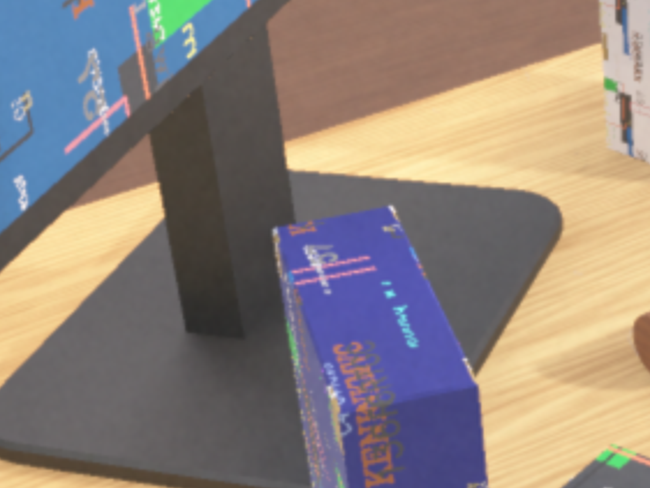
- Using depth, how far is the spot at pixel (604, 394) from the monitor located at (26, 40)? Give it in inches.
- 9.9 in
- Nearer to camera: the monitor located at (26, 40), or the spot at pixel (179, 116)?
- the monitor located at (26, 40)
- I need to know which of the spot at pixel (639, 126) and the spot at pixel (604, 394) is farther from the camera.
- the spot at pixel (639, 126)
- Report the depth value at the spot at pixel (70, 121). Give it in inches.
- 22.4 in
